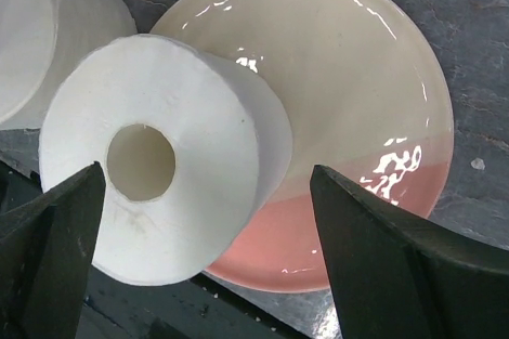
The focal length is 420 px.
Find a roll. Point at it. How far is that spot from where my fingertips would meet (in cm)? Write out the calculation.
Where the fingertips would meet: pixel (206, 176), depth ≈ 14.9 cm
Roll: pixel (186, 131), depth ≈ 18.2 cm
Forward = object depth − fingertip depth = 18.2 − 14.9 = 3.3 cm
Right of the fingertips ≈ -0.9 cm
Down from the fingertips ≈ -1.4 cm
Total distance = √(forward² + right² + down²) = √(3.3² + (-0.9)² + (-1.4)²) = 3.7 cm
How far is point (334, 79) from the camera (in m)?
0.263
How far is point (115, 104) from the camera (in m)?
0.192
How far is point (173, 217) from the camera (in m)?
0.185
